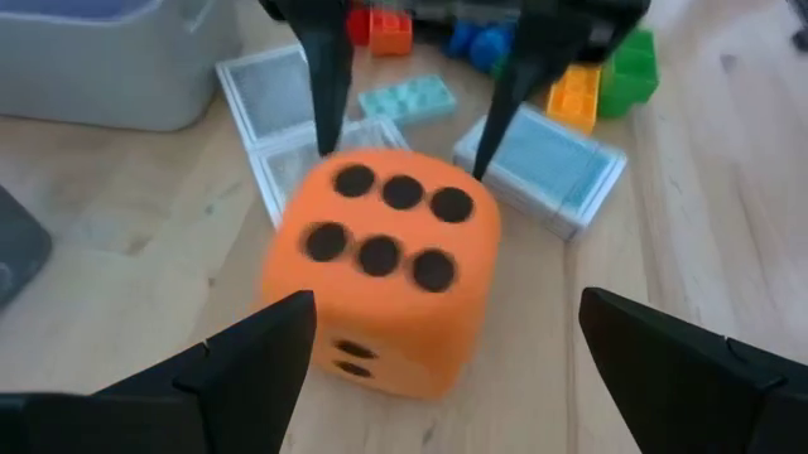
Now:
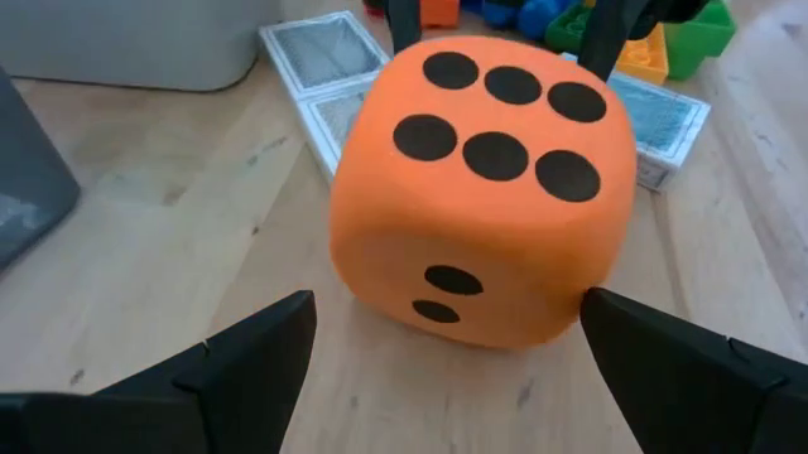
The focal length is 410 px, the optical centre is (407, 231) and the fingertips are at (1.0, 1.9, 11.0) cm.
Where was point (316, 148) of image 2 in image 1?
[264, 203]
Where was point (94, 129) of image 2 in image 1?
[61, 172]
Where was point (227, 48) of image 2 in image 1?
[184, 89]
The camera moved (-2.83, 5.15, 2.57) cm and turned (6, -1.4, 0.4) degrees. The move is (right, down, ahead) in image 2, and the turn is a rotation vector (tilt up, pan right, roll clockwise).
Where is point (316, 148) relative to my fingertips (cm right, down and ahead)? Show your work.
Same point in image 1: (264, 203)
Lens distortion: small
Corrected for the turn = (264, 203) rotated by (-6, 1.4, -0.4) degrees = (275, 247)
Parallax in y = 247 − 148 = 99 px
Pixels from centre = 247 − 231 = 16 px
Depth = (focal length × move down − pixels from centre × move ahead) / parallax = (410 × 5.15 − 16 × 2.57) / 99 = (2111.5 − 41.12) / 99 = 2070.38 / 99 = 20.9 cm
Right of the camera = (x − centre x) × depth / focal length = (316 − 407) × 20.9 / 410 = -4.6 cm
Down from the camera = (y − centre y) × depth / focal length = (148 − 231) × 20.9 / 410 = -4.2 cm
Offset = (right, down, depth) − fingertips = (-4.6, -4.2, 20.9) − (1.0, 1.9, 11.0) = (-5.6, -6.1, 9.9) cm
Between the fingers? no
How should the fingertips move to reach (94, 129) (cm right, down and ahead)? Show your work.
Same point in image 1: (61, 172)
Lens distortion: small
Corrected for the turn = (61, 172) rotated by (-6, 1.4, -0.4) degrees = (81, 218)
Parallax in y = 218 − 129 = 89 px
Pixels from centre = 218 − 231 = -13 px
Depth = (focal length × move down − pixels from centre × move ahead) / parallax = (410 × 5.15 − (-13) × 2.57) / 89 = (2111.5 − (-33.41)) / 89 = 2144.91 / 89 = 24.1 cm
Right of the camera ≈ -18.7 cm
Down from the camera ≈ -6.1 cm
Offset = (right, down, depth) − fingertips = (-18.7, -6.1, 24.1) − (1.0, 1.9, 11.0) = (-19.7, -8.0, 13.1) cm
Between the fingers? no
